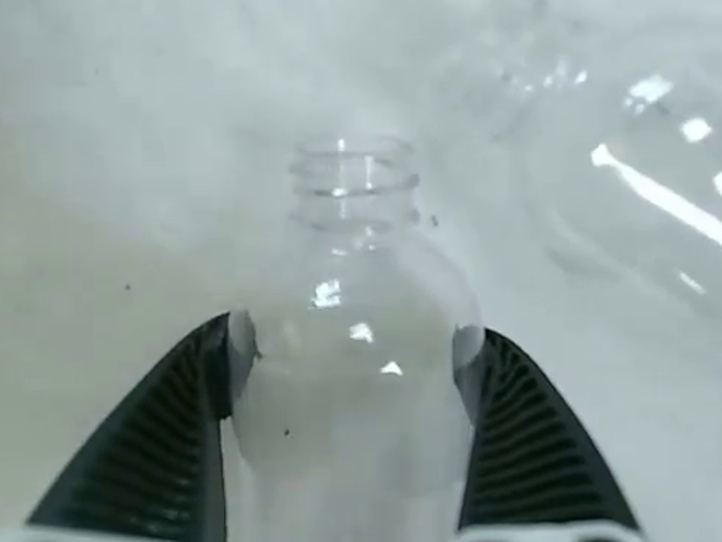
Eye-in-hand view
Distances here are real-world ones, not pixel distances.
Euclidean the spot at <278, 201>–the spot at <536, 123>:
5.0 cm.
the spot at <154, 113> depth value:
12.1 cm.
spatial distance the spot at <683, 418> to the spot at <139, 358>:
11.2 cm.
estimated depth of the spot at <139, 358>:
13.5 cm.
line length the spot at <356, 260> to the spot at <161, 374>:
3.9 cm.
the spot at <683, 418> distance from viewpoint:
13.6 cm.
